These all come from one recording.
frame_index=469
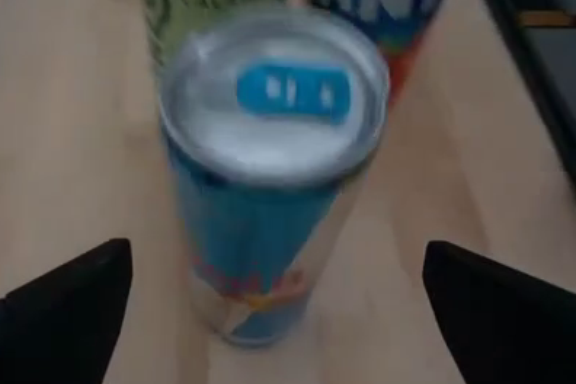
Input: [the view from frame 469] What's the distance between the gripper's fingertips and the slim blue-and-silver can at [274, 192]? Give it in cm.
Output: 2.1 cm.
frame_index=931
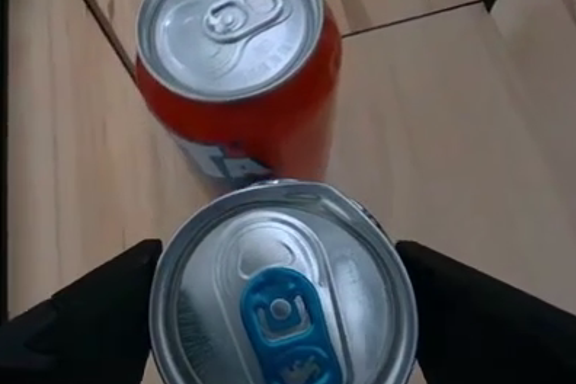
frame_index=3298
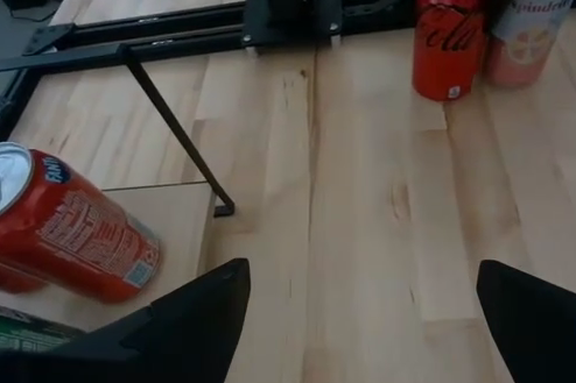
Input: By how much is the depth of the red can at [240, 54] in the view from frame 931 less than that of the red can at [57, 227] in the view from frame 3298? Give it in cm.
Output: 8.5 cm.
